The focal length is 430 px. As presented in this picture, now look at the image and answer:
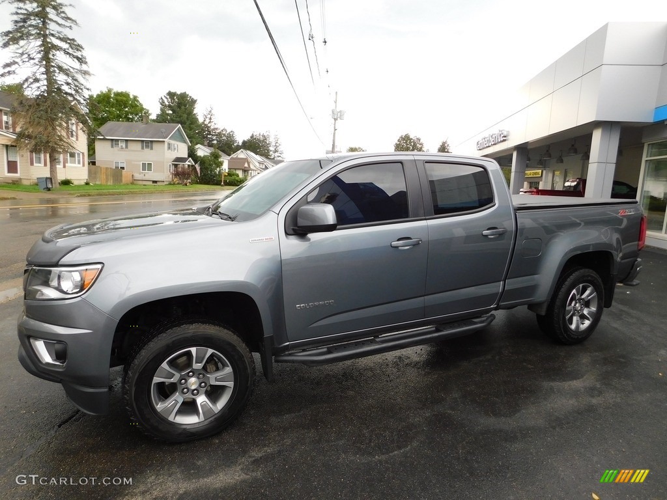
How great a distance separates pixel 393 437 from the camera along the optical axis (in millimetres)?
2949

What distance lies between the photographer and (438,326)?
12.4 ft

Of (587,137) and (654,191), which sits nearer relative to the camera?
(654,191)

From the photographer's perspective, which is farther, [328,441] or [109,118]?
[109,118]

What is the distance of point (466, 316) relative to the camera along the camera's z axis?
390 cm

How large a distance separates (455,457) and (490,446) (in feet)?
0.96

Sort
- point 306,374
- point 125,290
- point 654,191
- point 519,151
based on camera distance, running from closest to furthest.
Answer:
point 125,290
point 306,374
point 654,191
point 519,151

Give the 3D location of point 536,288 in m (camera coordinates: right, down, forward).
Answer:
(2.00, 0.38, 4.21)

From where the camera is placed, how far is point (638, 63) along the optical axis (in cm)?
1124

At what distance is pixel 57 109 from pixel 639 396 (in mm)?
35389

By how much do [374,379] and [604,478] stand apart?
1806 mm

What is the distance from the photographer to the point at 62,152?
30250 millimetres

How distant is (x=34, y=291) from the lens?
103 inches

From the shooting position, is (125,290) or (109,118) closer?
(125,290)

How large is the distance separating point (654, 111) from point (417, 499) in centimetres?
1311

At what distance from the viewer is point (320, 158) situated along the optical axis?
11.7 ft

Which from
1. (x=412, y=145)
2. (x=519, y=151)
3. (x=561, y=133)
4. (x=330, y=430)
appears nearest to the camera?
(x=330, y=430)

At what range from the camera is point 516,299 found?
4.16 metres

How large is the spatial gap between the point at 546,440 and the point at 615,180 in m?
17.7

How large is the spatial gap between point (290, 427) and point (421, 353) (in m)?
1.86

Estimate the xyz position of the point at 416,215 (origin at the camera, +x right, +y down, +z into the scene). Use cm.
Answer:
(69, -29, 353)

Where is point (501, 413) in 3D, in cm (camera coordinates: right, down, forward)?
(129, 126, 328)

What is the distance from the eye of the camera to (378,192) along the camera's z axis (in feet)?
11.3
